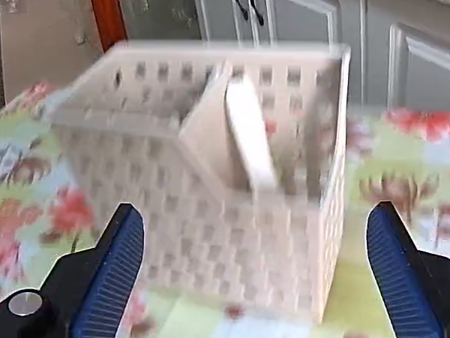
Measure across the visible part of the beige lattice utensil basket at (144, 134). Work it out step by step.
Physical size ≈ 15.7 cm
Opposite edges: (193, 292), (201, 43)
Size in pixels = √((201 - 193)² + (292 - 43)²) = 249 px
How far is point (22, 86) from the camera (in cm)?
231.5
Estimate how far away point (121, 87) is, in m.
0.292
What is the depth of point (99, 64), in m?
0.274
